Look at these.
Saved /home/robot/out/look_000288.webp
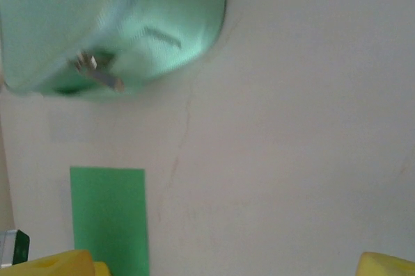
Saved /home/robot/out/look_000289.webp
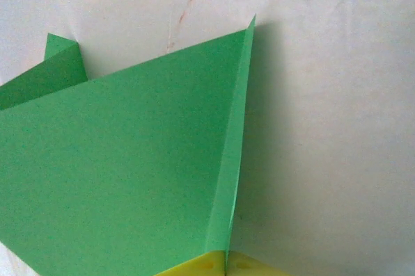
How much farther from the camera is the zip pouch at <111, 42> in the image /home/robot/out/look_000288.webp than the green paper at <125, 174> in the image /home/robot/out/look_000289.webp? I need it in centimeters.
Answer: 8.8 cm
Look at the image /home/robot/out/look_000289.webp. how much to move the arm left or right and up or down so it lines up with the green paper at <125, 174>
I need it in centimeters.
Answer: 3.7 cm to the left / 2.5 cm up
